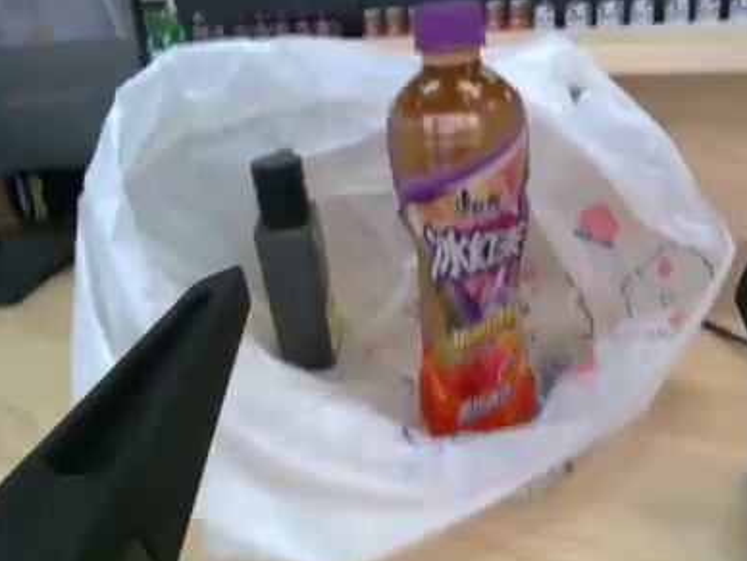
[INFO] the dark grey cylindrical container at (291, 263) width, estimated: 1.3 inches
[INFO] the dark grey cylindrical container at (291, 263) camera distance: 13.1 inches
[INFO] length (the dark grey cylindrical container at (291, 263)): 4.8 inches
